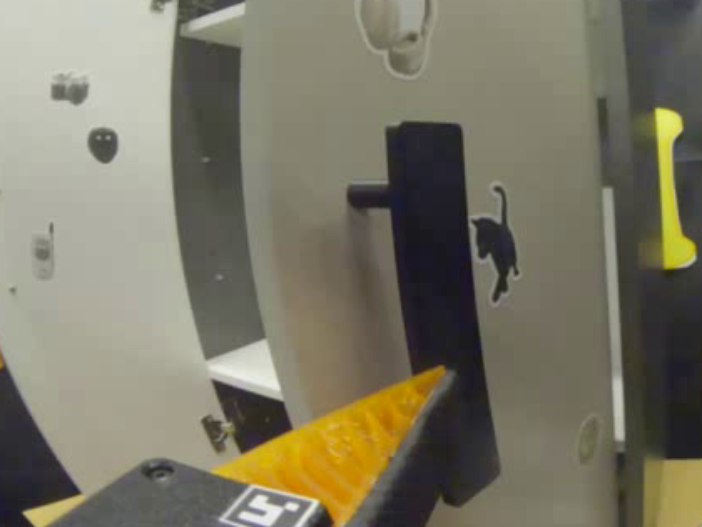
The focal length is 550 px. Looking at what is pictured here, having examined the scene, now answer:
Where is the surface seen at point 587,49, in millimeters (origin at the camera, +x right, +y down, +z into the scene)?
(144, -154, 289)

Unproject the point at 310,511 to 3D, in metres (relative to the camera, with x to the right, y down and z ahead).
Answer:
(-0.012, 0.051, 0.089)

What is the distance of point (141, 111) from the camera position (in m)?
0.54

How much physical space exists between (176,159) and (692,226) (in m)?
0.74

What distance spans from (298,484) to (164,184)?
0.54 meters

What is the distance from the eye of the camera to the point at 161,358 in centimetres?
58.8

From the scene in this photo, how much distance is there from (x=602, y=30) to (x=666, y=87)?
512 millimetres

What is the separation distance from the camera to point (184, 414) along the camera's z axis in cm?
61.2

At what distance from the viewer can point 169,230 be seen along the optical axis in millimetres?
597

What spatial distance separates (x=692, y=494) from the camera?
1.967 feet

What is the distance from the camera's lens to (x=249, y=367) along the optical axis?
63.2 cm

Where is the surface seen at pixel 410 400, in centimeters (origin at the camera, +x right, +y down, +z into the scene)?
(1.4, 4.4, 14.7)

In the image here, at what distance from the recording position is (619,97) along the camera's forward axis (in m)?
0.29

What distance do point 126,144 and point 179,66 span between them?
12.8 centimetres

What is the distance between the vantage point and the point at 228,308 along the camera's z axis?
684 mm

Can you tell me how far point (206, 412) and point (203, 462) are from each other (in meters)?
0.08

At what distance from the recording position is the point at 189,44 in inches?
22.91

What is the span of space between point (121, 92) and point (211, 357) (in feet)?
1.16
